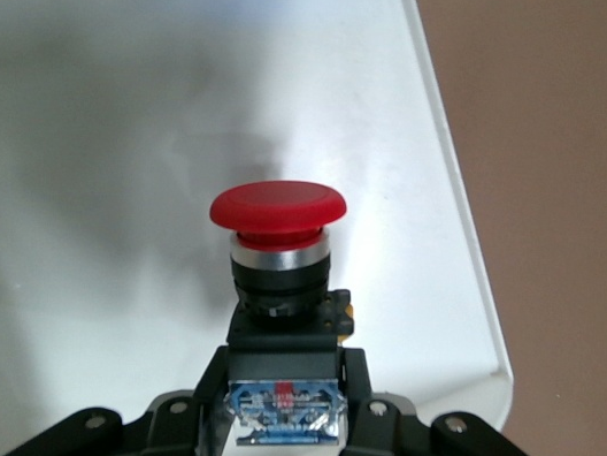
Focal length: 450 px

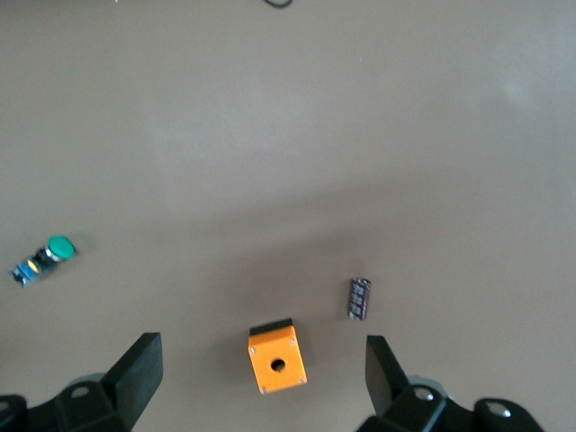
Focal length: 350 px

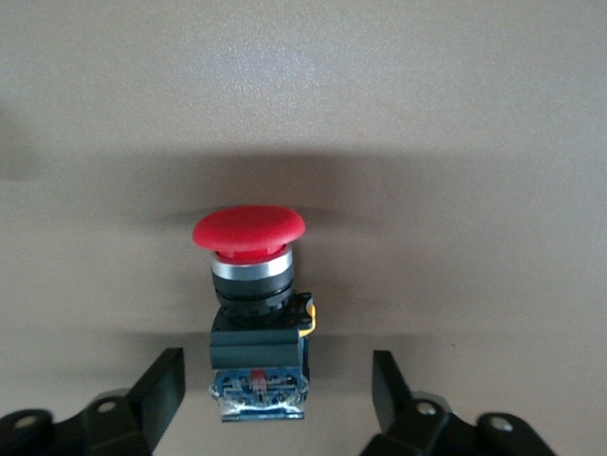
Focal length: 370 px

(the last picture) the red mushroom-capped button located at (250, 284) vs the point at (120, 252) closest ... the red mushroom-capped button located at (250, 284)
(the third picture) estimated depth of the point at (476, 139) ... 139 mm
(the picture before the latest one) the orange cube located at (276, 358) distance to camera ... 508 mm
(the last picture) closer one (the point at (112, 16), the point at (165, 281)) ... the point at (112, 16)
